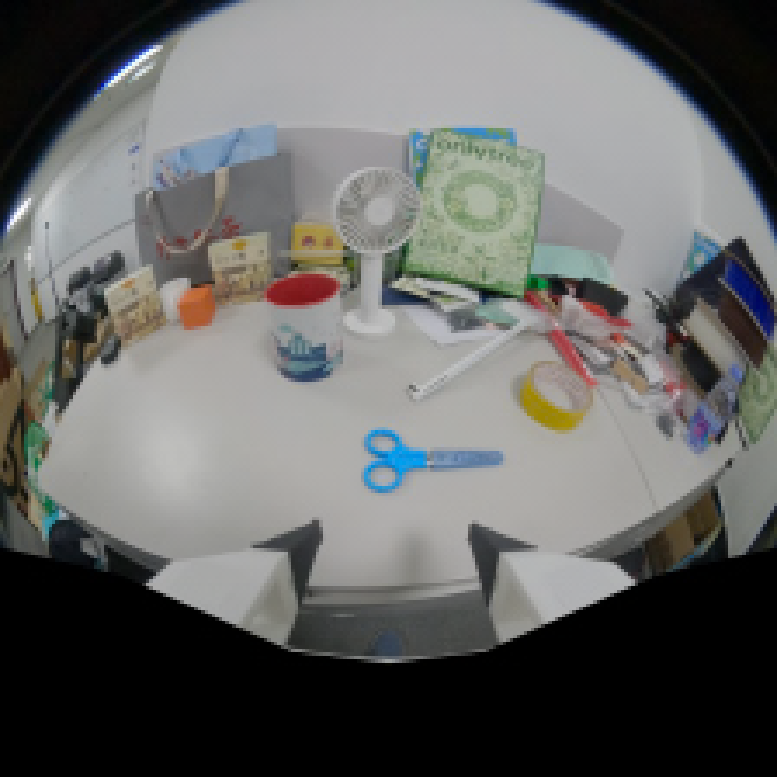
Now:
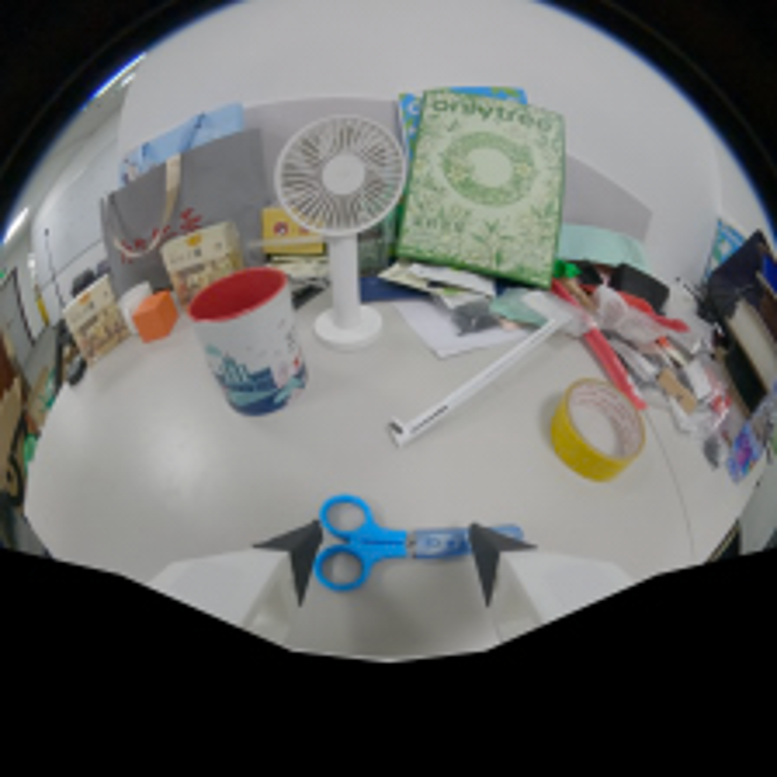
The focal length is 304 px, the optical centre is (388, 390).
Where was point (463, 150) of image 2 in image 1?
[460, 187]
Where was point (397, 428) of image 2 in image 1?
[414, 388]
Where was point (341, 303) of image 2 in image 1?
[367, 304]
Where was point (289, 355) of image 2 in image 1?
[337, 337]
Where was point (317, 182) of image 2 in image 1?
[361, 214]
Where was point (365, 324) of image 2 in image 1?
[383, 321]
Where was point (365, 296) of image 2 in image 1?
[384, 300]
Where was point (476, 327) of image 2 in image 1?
[465, 326]
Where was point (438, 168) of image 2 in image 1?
[440, 200]
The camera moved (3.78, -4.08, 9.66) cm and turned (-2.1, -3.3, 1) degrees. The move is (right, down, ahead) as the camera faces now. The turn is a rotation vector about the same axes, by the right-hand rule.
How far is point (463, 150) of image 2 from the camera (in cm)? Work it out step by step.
Same point in image 1: (460, 187)
Lens distortion: too large to triangulate
Depth ≈ 29.4 cm
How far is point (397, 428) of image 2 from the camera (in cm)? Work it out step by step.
Same point in image 1: (414, 388)
Lens distortion: small
With the camera's turn undone = (414, 388) rotated by (2.1, 3.3, -1) degrees = (432, 376)
Parallax in y = 376 - 428 = -52 px
Pixels from centre = 376 - 390 = -14 px
Depth = (focal length * move down - pixels from centre * move ahead) / parallax = (304 * (-4.08) - (-14) * 9.66) / (-52) = (-1240.32 - (-135.24)) / (-52) = -1105.08 / (-52) = 21.3 cm
